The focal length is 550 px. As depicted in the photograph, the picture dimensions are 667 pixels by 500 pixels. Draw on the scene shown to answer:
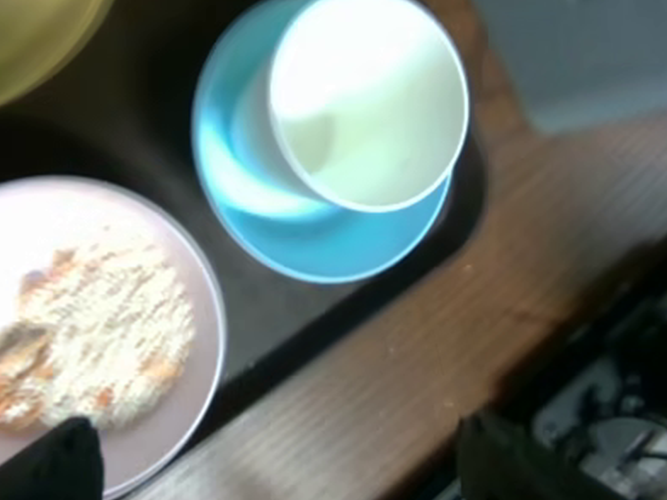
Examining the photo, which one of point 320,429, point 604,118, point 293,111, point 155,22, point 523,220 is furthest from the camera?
point 523,220

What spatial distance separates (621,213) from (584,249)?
0.132ft

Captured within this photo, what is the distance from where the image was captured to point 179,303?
0.222 m

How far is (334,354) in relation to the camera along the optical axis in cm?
29.0

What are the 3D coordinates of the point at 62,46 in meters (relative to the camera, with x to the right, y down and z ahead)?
(-0.106, -0.080, 0.205)

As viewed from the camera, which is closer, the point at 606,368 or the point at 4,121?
the point at 4,121

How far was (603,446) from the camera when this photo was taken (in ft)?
1.172

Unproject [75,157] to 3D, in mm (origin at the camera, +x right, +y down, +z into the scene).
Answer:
(-109, -39, 223)

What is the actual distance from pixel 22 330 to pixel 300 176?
130mm

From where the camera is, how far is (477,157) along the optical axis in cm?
31.2

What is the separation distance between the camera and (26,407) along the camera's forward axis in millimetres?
214

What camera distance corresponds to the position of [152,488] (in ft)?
0.822

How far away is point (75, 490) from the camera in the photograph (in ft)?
0.290

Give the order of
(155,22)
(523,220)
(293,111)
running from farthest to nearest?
(523,220) → (293,111) → (155,22)

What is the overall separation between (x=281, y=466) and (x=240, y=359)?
0.206 feet

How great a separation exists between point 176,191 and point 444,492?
0.734 ft

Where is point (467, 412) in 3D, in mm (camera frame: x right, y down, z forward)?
(77, 96, 334)

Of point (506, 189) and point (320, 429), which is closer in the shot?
point (320, 429)

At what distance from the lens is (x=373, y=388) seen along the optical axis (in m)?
0.303

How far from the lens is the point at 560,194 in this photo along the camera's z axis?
357 mm

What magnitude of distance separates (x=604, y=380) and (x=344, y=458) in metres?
0.170

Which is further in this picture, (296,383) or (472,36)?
(472,36)

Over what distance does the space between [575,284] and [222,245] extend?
0.773 feet
